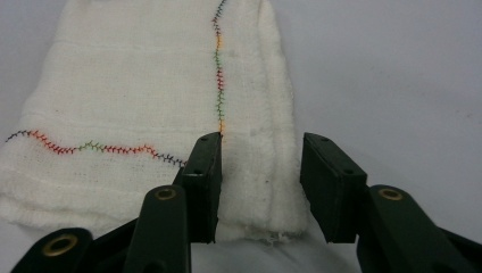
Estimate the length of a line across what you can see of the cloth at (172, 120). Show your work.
Real size ~ 12.9 cm
Edges: (21, 120), (292, 120)
Size in pixels = 292 - 21 = 271 px
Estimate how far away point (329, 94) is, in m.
0.135
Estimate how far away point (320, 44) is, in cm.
15.3
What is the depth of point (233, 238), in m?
0.090
